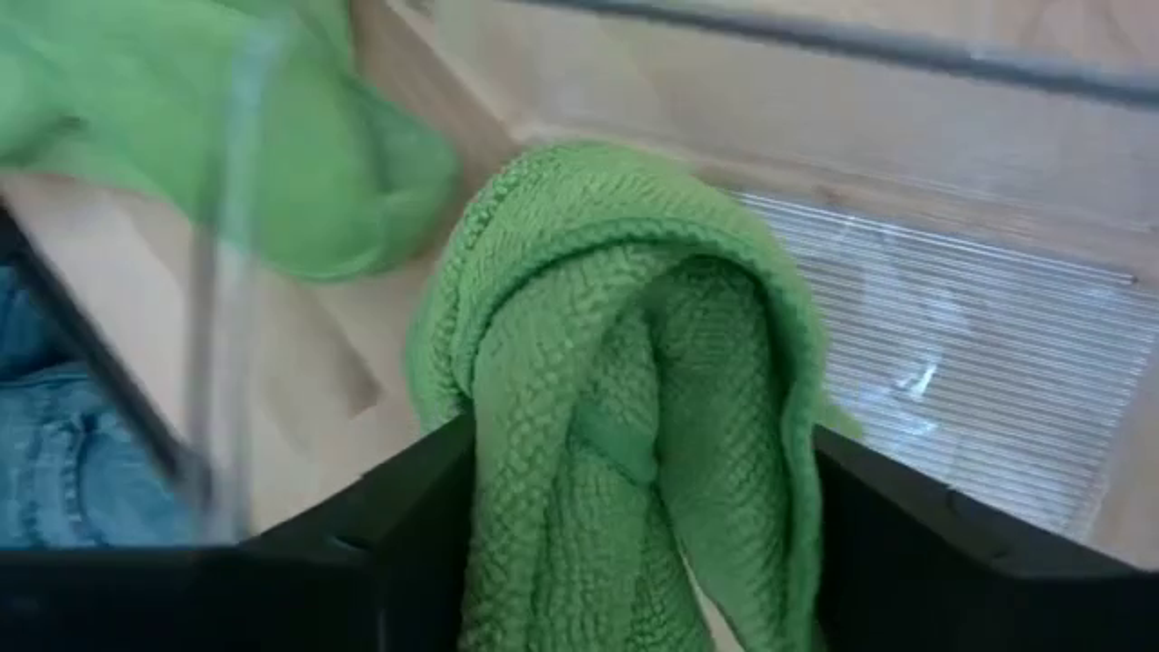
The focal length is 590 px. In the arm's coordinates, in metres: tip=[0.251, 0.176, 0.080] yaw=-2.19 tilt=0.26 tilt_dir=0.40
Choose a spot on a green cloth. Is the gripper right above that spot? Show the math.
Green cloth: pixel (118, 71)
Going straight down, the gripper lands at: (638, 428)
Error right in the picture ~ -0.149 m
Error up in the picture ~ 0.076 m
Picture right, in the arm's axes = (cos(yaw), sin(yaw)) = (cos(-2.19), sin(-2.19)) = (-0.580, -0.814)
Picture up, in the arm's axes = (-sin(yaw), cos(yaw)) = (0.814, -0.580)
Move = error right * picture right + error up * picture up = -0.149 * (-0.580, -0.814) + 0.076 * (0.814, -0.580) = (0.148, 0.077) m
Goal = tip + move = (0.251, 0.176) + (0.148, 0.077) = (0.399, 0.253) m
Length of the move = sqrt(0.148**2 + 0.077**2) = 0.167 m
Lined up (within 0.02 m)? 0.167 >= 0.02, so no
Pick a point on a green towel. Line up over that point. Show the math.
Green towel: pixel (618, 328)
Going straight down, the gripper lands at: (638, 428)
Error right in the picture ~ 0.000 m
Error up in the picture ~ 0.023 m
Picture right, in the arm's axes = (cos(yaw), sin(yaw)) = (cos(-2.19), sin(-2.19)) = (-0.580, -0.814)
Picture up, in the arm's axes = (-sin(yaw), cos(yaw)) = (0.814, -0.580)
Move = error right * picture right + error up * picture up = 0.000 * (-0.580, -0.814) + 0.023 * (0.814, -0.580) = (0.019, -0.013) m
Goal = tip + move = (0.251, 0.176) + (0.019, -0.013) = (0.270, 0.163) m
Length of the move = sqrt(0.019**2 + (-0.013)**2) = 0.023 m
Lined up before moving (within 0.02 m)? 0.023 >= 0.02, so no
